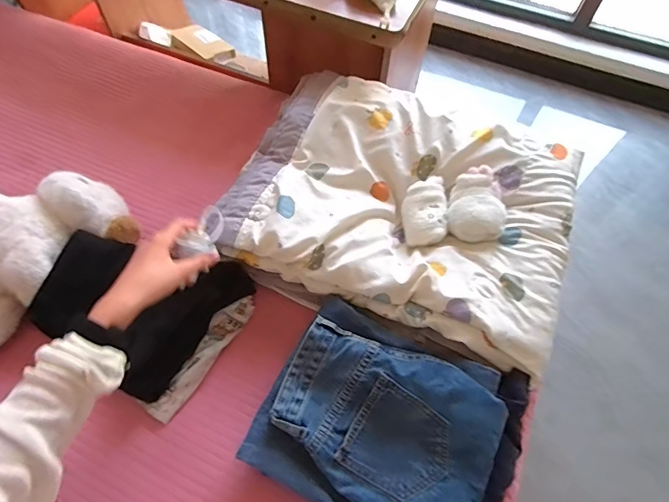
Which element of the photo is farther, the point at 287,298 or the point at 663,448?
the point at 663,448

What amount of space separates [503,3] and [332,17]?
1465 millimetres

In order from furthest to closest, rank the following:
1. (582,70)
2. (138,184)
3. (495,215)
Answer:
1. (582,70)
2. (138,184)
3. (495,215)

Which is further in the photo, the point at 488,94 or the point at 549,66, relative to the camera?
the point at 488,94

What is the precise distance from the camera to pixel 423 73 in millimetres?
1980

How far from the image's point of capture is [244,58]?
4.370 feet

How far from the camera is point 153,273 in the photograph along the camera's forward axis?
1.507ft

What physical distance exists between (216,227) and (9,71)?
2.834 feet

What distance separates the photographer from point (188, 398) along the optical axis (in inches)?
24.09

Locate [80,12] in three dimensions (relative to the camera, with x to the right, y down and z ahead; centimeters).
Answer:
(-81.0, -75.8, 134.3)

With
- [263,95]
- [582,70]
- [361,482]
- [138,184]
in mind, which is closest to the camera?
[361,482]

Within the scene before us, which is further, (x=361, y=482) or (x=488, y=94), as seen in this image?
(x=488, y=94)

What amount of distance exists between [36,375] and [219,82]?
2.435 feet

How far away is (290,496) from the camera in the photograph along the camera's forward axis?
565mm

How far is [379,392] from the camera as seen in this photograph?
554 millimetres

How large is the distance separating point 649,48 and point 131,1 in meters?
1.97

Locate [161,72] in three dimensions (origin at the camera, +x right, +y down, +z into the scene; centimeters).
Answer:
(-38.5, -39.7, 93.9)

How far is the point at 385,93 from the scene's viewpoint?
0.77m

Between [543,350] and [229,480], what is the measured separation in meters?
0.47

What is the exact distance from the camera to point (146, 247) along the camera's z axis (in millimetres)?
482

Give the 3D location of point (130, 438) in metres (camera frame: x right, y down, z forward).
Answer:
(-0.280, 0.257, 0.580)

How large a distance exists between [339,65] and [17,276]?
757 mm

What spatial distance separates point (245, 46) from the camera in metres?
2.04
